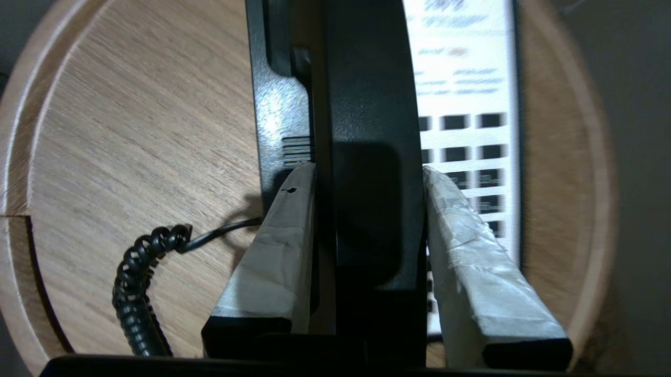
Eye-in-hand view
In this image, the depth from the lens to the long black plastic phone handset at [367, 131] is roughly 10.5 centimetres.
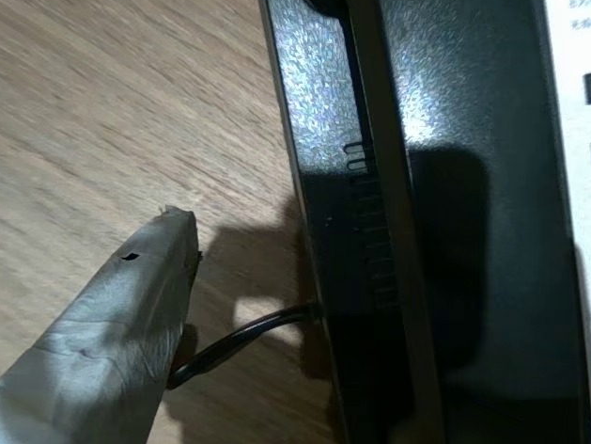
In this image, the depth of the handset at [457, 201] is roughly 13.2 centimetres.
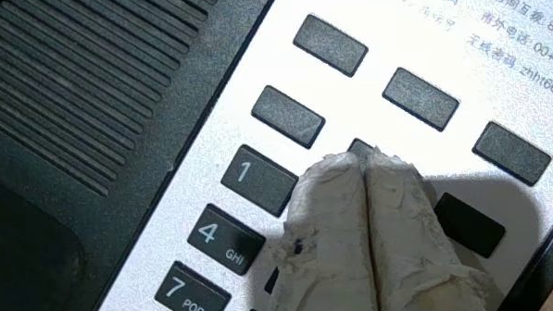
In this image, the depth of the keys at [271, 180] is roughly 12.6 centimetres.
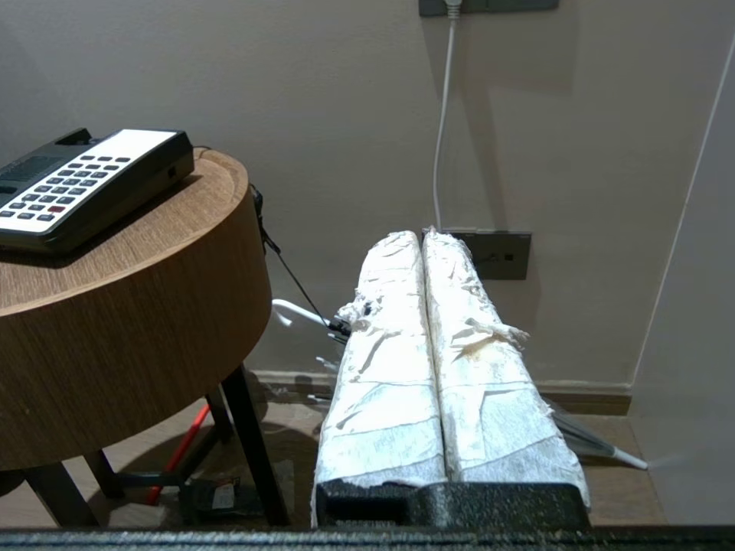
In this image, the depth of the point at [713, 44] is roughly 59.7 centimetres.
